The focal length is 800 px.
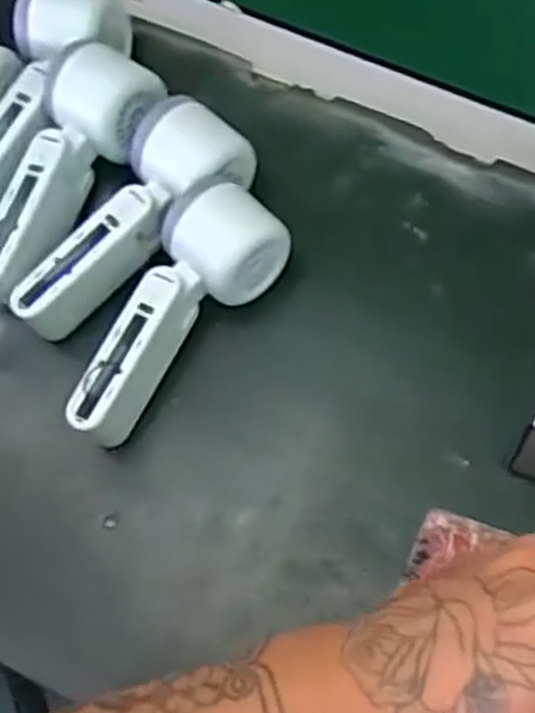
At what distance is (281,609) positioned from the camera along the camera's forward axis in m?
0.43

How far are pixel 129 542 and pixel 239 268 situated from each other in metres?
0.17

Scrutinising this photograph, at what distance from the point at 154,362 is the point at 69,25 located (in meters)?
0.23

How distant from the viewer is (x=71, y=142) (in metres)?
0.53

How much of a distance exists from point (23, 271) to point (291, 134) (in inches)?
7.50

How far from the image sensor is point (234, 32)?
0.60 metres

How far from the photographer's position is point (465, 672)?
0.924ft

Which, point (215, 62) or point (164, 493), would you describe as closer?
point (164, 493)

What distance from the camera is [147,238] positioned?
1.664 ft

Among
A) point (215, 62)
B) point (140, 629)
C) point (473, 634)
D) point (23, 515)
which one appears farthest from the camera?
point (215, 62)

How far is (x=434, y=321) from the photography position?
49.6 cm

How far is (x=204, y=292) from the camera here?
0.49m

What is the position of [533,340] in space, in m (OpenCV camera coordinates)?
(0.160, -0.009, 0.475)

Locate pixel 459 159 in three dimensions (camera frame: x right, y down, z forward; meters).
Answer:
(0.123, -0.125, 0.524)

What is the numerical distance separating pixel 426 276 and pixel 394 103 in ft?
0.41

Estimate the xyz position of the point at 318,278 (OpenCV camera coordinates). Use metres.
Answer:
(0.033, -0.048, 0.519)

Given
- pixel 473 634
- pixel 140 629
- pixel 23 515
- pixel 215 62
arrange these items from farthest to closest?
1. pixel 215 62
2. pixel 23 515
3. pixel 140 629
4. pixel 473 634

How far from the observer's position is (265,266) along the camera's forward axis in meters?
0.49

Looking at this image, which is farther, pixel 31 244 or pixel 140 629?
pixel 31 244

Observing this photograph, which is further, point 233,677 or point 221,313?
point 221,313

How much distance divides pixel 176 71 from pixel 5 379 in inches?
9.26

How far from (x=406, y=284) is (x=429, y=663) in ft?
0.90

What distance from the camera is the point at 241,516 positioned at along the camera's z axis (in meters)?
0.45
